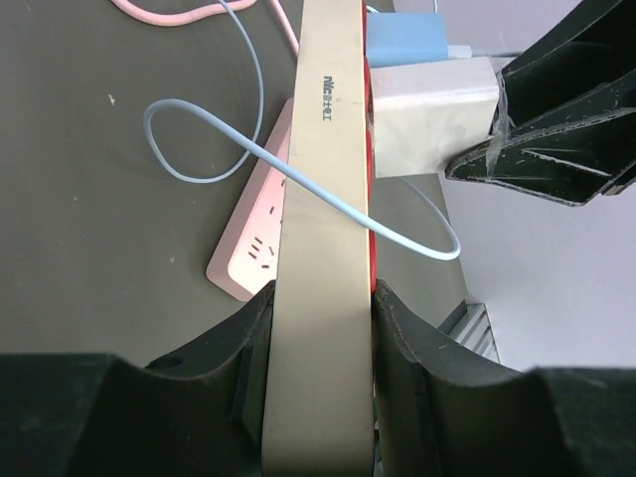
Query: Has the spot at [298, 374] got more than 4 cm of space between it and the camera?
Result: Yes.
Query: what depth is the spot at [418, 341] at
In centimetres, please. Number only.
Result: 8.8
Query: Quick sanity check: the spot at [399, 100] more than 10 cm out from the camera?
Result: Yes.
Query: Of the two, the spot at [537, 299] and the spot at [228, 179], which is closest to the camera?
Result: spot at [228, 179]
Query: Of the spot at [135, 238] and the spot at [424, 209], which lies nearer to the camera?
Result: spot at [135, 238]
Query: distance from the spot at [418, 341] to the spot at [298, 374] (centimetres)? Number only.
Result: 3.4
